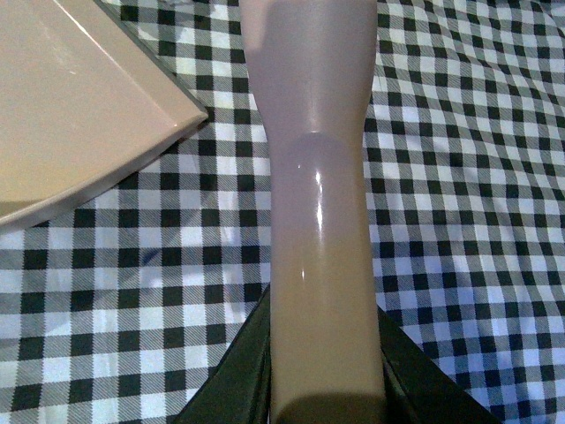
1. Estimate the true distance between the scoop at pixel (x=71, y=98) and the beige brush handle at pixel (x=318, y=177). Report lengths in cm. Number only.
16
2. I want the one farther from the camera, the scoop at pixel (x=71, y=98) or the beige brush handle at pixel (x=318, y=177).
scoop
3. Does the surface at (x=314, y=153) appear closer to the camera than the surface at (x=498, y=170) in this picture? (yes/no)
yes
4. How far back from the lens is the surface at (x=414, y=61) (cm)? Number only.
25
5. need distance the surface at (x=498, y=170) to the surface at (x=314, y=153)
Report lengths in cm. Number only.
22
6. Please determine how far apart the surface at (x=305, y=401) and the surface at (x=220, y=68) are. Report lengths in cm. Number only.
19
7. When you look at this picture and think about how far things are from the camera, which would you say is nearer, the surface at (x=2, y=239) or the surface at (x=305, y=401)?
surface at (x=305, y=401)
